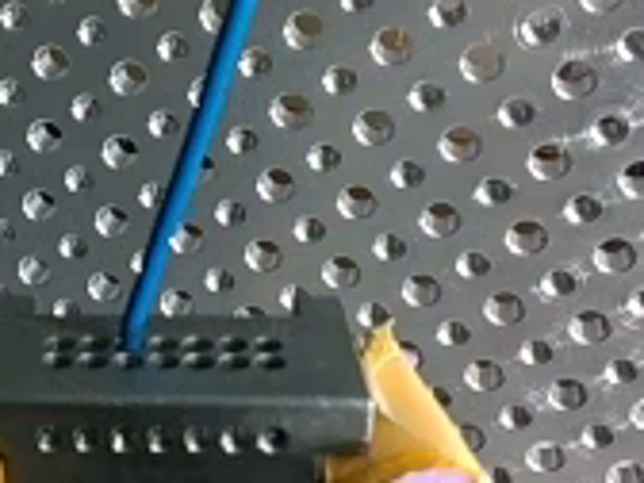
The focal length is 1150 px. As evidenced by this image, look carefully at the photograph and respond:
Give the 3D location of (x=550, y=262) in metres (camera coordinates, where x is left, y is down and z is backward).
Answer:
(-0.054, 0.005, -0.288)

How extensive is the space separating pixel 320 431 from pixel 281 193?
0.584 feet

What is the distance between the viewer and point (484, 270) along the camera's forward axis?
11.50 inches

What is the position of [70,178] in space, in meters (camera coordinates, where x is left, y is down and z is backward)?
(0.065, -0.016, -0.293)

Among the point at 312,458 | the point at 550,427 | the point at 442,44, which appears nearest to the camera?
the point at 312,458

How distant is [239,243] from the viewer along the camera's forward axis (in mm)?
295

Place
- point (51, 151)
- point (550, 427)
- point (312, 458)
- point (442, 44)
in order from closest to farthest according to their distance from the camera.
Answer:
point (312, 458) < point (442, 44) < point (51, 151) < point (550, 427)

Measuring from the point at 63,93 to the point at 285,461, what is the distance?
0.185 m

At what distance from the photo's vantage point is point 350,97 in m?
0.274

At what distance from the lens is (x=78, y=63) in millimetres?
276

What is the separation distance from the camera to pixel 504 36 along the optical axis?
0.866 ft

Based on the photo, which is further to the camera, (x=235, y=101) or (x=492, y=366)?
(x=492, y=366)

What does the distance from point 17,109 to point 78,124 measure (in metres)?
0.016

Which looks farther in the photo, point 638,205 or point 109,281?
point 109,281

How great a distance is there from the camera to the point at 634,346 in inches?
11.68

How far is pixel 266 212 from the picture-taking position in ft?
0.951

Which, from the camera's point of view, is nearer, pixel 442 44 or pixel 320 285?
pixel 442 44

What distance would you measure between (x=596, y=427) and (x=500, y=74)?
0.098m

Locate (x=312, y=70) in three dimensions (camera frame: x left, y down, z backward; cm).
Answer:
(0.2, -4.0, -27.2)

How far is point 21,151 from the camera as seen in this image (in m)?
0.289

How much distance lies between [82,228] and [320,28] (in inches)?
3.23

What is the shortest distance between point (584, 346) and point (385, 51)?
0.089 m

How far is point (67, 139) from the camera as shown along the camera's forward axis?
28.6 centimetres
